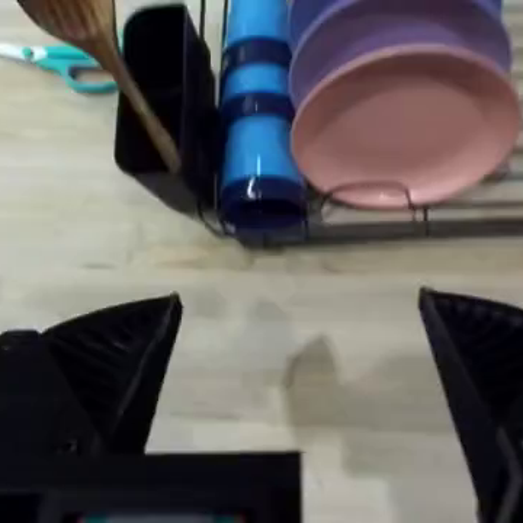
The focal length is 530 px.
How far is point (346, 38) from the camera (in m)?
0.413
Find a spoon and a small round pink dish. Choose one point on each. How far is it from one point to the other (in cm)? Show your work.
Spoon: pixel (77, 21), depth ≈ 38.3 cm
Small round pink dish: pixel (407, 125), depth ≈ 42.7 cm
Offset across the image ≈ 25.6 cm
Depth offset = 42.7 − 38.3 = 4.4 cm
Total distance = √(offset across the image² + depth offset²) = √(25.6² + 4.4²) = 26.0 cm
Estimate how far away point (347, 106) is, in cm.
40.9
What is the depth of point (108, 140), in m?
0.554
